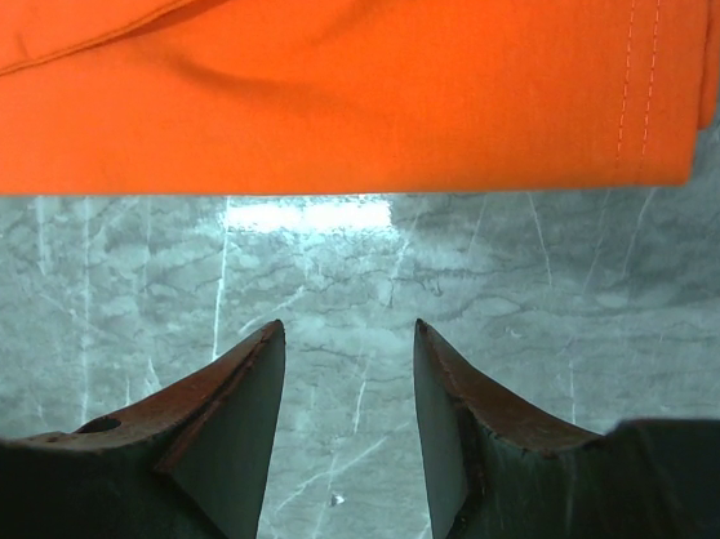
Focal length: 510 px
To reach the orange cloth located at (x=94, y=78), the hand has to go left.
The remaining forward travel before the fingers are even with the orange cloth is 10.3 cm.
